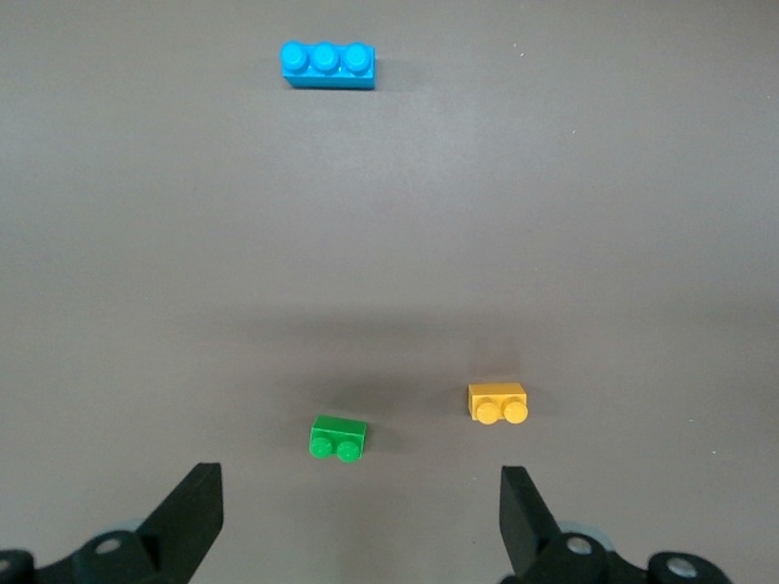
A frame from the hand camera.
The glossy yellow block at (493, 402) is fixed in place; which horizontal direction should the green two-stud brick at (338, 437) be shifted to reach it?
right
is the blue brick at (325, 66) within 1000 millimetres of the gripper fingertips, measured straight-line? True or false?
true
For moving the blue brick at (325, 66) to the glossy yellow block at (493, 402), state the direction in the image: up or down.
down
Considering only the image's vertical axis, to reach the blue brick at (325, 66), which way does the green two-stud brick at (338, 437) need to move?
up
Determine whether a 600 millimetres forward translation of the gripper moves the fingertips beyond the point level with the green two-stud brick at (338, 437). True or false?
true
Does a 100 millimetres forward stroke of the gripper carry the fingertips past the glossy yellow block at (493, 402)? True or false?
false
